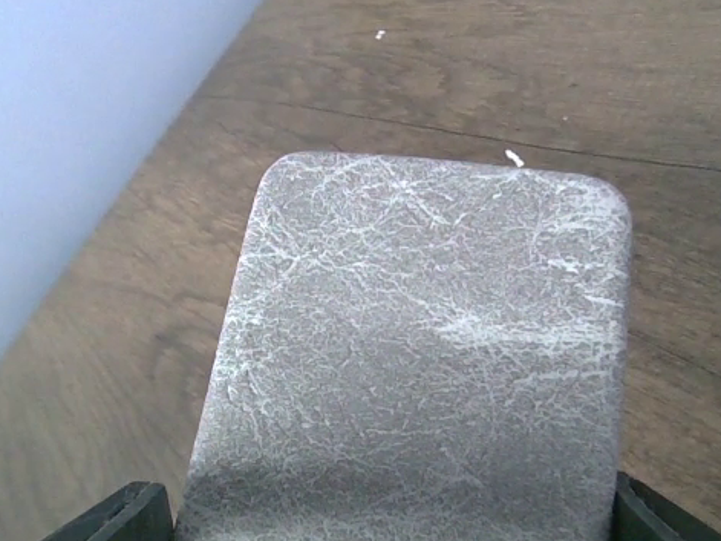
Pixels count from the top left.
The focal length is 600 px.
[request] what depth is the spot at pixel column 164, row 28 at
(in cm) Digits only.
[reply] 59.8
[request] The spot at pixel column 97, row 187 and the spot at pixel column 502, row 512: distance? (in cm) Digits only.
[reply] 60.0
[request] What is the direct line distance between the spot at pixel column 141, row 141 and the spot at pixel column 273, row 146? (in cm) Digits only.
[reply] 24.6
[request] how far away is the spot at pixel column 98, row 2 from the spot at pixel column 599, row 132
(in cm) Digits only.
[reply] 48.8
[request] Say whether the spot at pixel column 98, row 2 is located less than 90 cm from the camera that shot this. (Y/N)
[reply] Y
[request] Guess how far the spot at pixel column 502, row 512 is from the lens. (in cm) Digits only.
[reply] 8.2
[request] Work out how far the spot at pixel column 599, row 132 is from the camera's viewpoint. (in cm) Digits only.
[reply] 26.4
